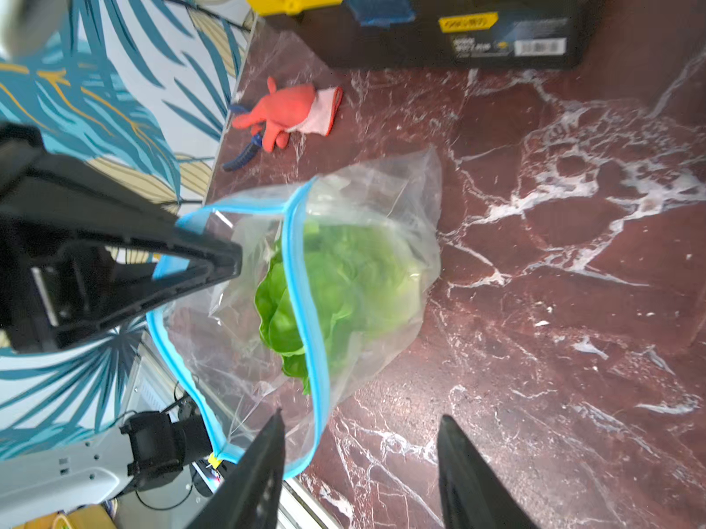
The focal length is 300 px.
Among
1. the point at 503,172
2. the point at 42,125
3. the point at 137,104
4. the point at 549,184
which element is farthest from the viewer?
the point at 137,104

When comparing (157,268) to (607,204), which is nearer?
(157,268)

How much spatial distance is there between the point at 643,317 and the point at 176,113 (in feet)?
2.53

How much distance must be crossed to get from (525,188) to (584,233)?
67mm

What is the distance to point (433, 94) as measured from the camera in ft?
1.21

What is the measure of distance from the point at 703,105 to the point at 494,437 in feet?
1.06

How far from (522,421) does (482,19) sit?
0.35 meters

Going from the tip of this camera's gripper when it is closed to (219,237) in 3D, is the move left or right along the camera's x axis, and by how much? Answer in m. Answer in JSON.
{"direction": "left", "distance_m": 0.068}

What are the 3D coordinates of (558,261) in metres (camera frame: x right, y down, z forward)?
(0.196, -0.003, 0.281)

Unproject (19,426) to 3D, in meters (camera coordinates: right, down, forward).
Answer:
(-0.622, 0.283, 0.570)

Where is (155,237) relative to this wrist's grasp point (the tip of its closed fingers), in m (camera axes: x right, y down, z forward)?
(-0.085, -0.060, 0.029)

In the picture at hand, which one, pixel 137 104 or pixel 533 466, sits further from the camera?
pixel 137 104

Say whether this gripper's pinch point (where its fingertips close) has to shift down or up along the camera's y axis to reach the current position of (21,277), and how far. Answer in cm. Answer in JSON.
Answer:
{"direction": "up", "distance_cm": 4.5}

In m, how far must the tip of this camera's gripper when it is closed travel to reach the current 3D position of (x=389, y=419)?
0.29

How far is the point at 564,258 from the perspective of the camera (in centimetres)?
27.8

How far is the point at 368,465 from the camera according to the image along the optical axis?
365mm

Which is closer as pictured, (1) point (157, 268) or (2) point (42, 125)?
(1) point (157, 268)

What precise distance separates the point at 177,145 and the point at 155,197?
0.362 ft

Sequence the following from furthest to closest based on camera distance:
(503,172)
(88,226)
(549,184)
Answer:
(503,172)
(549,184)
(88,226)

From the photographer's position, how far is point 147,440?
1.312ft

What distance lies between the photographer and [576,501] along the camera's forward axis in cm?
25.7

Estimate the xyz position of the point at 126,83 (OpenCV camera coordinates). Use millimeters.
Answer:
(-402, -299, 530)

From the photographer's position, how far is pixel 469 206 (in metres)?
0.33

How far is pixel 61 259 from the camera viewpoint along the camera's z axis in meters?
0.11

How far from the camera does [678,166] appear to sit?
0.793 feet

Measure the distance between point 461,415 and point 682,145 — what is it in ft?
0.98

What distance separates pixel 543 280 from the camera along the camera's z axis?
0.29m
